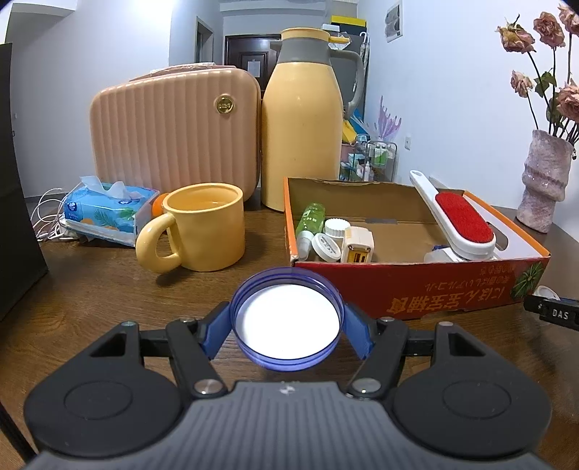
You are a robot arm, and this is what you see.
### What's the camera's distance to the yellow thermos? Answer in a sentence.
As far as I can tell, the yellow thermos is 0.381 m from the camera.

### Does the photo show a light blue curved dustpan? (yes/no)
No

### Give a pixel on a tissue pack, and its distance along the optical axis in m.
(105, 213), 0.307 m

### Report the depth value at the surface at (421, 47). Answer in a sentence.
The distance from the camera to the surface at (421, 47) is 1.268 m.

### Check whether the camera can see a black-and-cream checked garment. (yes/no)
No

### What is the depth value of the pink ribbed case? Answer in a sentence.
The camera's distance to the pink ribbed case comes out to 0.369 m.

